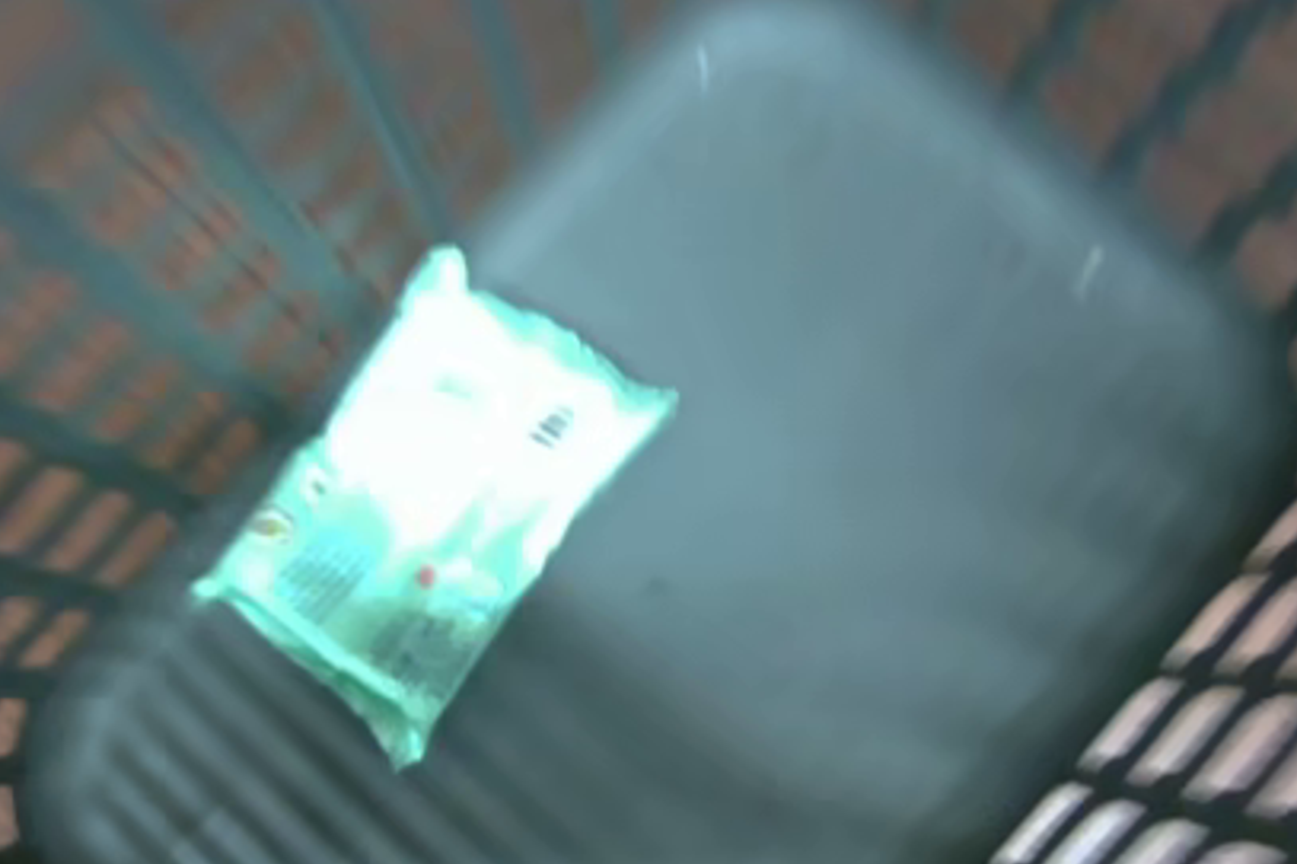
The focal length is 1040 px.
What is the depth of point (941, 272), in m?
0.311
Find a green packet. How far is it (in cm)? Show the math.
Pixel: (377, 569)
Endpoints: (307, 666), (556, 323)
Size in pixels = sqrt((556 - 307)**2 + (666 - 323)**2) = 424 px
Physical size ~ 12.1 cm
Depth = focal length * physical size / size in pixels = 1040 * 12.1 / 424 = 29.7 cm
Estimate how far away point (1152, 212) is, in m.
0.295
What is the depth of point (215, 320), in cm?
24.8
